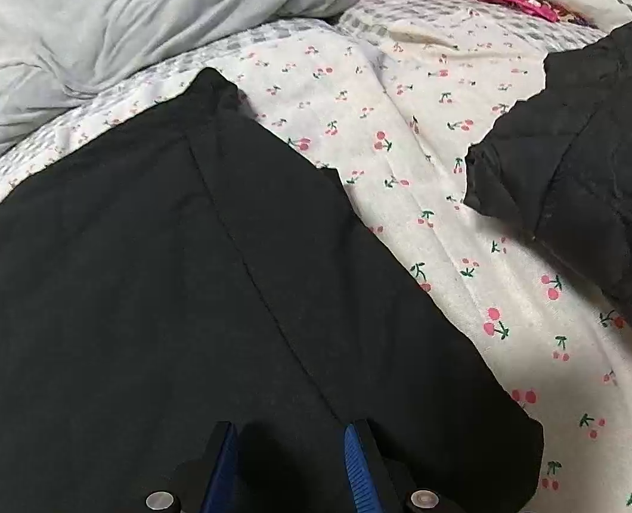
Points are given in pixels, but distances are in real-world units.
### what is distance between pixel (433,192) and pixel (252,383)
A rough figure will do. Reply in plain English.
It's about 153 mm.

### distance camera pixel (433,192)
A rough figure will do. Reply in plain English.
The camera is 214 mm from pixel (433,192).

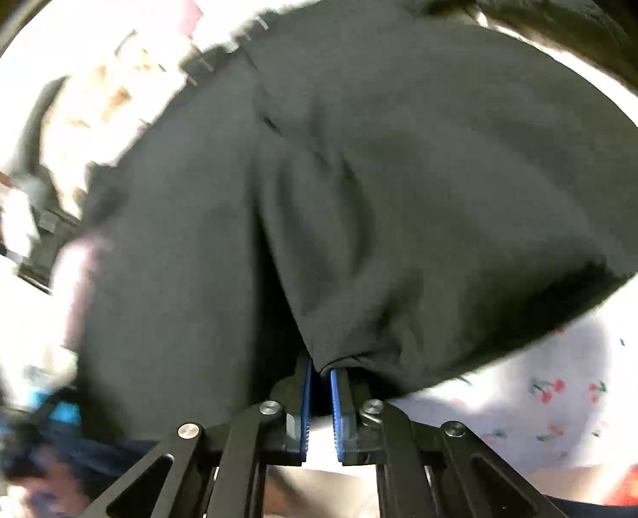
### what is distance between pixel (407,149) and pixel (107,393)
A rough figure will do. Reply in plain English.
It's about 286 mm.

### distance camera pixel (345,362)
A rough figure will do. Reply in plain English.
The camera is 94 mm from pixel (345,362).

